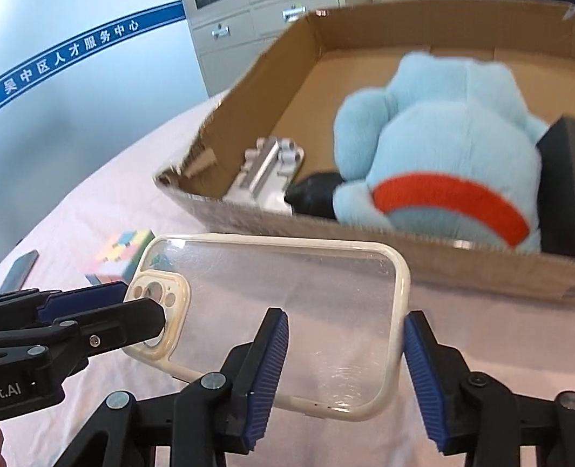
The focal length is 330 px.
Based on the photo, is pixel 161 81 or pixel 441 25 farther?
pixel 161 81

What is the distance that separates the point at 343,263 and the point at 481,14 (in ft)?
1.280

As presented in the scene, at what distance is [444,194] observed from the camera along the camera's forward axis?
170mm

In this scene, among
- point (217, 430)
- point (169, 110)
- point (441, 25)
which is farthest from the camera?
point (169, 110)

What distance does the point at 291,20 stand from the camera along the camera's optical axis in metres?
1.084

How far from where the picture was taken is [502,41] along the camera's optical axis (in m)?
0.310

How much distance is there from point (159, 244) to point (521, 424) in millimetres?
191

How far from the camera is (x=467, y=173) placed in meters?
0.162

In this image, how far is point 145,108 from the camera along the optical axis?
1489mm

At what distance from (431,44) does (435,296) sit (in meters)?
0.355

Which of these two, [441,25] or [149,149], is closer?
[441,25]

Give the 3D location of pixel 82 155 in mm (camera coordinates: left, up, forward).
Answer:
(1040, 372, 1401)

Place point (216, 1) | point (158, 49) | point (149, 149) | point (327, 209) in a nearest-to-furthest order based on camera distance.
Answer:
point (327, 209), point (149, 149), point (216, 1), point (158, 49)

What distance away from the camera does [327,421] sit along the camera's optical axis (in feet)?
0.557

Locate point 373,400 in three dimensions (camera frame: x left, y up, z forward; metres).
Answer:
(-0.030, -0.063, 0.109)

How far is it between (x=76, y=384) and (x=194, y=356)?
18.9 centimetres

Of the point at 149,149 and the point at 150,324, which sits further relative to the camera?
the point at 149,149

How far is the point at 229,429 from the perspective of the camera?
0.068m

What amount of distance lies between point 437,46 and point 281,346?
442 millimetres

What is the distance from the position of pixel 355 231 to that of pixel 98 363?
0.249 metres

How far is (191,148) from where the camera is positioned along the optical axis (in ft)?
0.990

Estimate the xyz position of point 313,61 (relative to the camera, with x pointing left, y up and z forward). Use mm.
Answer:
(-31, 253, 443)

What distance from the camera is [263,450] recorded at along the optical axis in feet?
0.542
